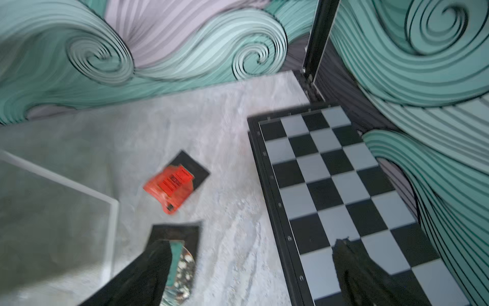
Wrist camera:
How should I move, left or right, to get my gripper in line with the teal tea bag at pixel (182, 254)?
left
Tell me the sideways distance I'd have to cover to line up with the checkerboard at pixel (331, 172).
13 centimeters to the right
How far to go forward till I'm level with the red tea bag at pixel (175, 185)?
about 17 centimeters
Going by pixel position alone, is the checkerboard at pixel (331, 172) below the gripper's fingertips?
no
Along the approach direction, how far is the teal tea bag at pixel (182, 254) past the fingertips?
about 9 centimeters
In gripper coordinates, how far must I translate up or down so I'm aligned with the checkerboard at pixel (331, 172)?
6 centimeters down
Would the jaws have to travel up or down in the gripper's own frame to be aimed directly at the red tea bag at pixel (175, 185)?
down
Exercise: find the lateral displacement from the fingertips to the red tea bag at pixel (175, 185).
13 centimeters to the left
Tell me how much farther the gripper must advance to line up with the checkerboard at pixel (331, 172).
about 16 centimeters
